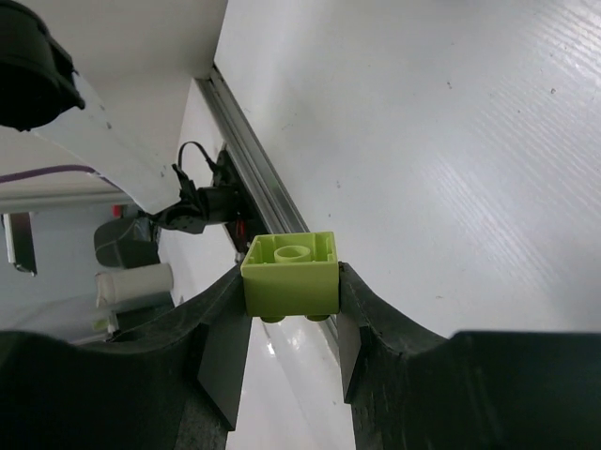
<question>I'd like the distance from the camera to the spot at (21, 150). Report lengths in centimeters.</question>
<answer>68 centimetres.</answer>
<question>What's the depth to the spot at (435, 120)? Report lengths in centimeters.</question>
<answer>31 centimetres.</answer>
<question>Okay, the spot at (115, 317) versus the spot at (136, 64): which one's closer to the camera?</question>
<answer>The spot at (136, 64).</answer>
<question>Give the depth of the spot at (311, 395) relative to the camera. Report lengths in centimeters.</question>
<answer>50 centimetres.</answer>
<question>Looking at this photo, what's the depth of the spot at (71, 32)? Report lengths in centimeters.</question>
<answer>57 centimetres.</answer>
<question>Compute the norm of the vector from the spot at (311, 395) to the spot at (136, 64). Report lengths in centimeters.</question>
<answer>63 centimetres.</answer>
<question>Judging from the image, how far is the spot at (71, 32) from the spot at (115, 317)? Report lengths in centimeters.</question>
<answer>249 centimetres.</answer>
